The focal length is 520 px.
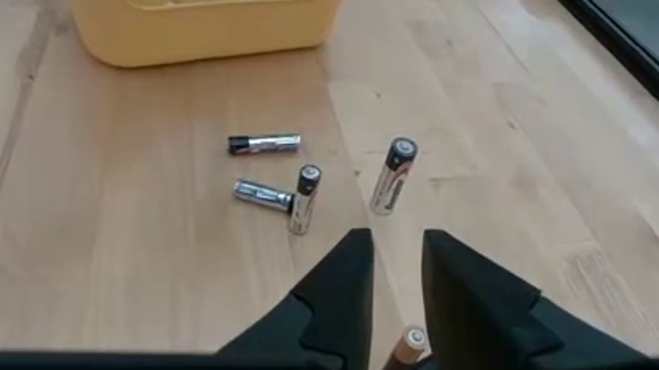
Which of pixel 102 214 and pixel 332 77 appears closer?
pixel 102 214

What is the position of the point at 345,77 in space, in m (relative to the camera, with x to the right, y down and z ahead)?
(0.012, -0.080, 0.376)

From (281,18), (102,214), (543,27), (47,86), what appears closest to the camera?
(102,214)

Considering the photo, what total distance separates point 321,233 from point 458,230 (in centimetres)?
7.9

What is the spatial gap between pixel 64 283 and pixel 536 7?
1.643 ft

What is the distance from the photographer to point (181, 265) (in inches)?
9.71

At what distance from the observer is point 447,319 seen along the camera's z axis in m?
0.09

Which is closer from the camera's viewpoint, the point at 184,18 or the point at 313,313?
the point at 313,313

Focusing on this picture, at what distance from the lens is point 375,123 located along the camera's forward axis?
34.3cm

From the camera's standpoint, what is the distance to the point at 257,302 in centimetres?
24.0

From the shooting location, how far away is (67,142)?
0.29 metres

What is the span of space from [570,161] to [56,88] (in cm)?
33.9

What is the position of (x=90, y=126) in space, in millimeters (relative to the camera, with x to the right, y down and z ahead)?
(-137, -34, 298)

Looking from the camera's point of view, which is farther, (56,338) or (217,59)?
(217,59)

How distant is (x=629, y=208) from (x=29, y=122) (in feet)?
1.21

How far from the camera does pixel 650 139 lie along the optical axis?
0.39m

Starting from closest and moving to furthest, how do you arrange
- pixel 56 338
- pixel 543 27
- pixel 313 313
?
pixel 313 313
pixel 56 338
pixel 543 27

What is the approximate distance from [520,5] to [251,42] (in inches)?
12.28

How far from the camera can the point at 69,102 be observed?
30.9 cm

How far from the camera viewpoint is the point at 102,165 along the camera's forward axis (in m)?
0.28

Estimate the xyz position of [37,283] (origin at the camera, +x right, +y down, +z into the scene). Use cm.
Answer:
(-12.7, 4.2, 22.9)

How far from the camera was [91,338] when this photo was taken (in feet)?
0.71

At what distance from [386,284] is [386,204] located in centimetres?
4.8
